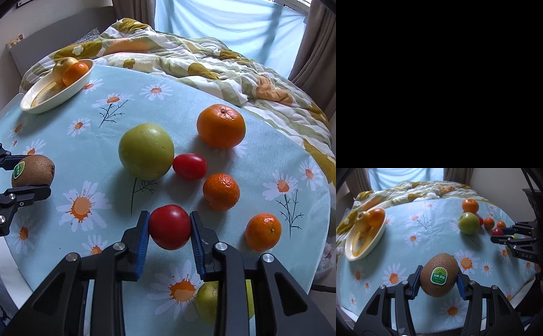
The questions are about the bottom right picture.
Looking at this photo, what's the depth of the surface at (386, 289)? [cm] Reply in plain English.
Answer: The z-distance from the camera to the surface at (386, 289) is 6.2 cm.
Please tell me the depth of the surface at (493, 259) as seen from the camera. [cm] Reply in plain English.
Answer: The range from the camera to the surface at (493, 259) is 16.3 cm.
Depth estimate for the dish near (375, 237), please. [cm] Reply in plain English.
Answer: The distance from the camera to the dish near (375, 237) comes out to 13.6 cm.
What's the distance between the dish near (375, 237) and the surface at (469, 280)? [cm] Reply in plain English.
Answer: The segment joining the dish near (375, 237) and the surface at (469, 280) has a length of 19.5 cm.
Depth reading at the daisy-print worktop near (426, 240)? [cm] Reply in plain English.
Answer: From where the picture was taken, the daisy-print worktop near (426, 240) is about 17.9 cm away.
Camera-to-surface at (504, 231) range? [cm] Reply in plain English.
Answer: Relative to the camera, the surface at (504, 231) sits at a depth of 14.2 cm.
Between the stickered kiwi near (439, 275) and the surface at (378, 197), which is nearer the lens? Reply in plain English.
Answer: Depth-wise, of the surface at (378, 197) and the stickered kiwi near (439, 275), the nearer is the stickered kiwi near (439, 275).
